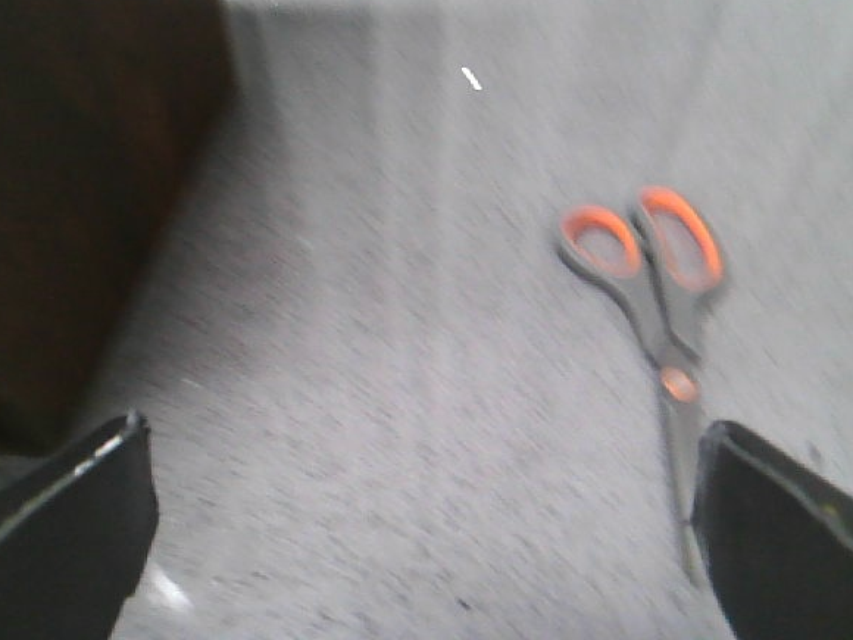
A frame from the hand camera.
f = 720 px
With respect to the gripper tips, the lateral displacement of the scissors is 10.5 cm to the right.
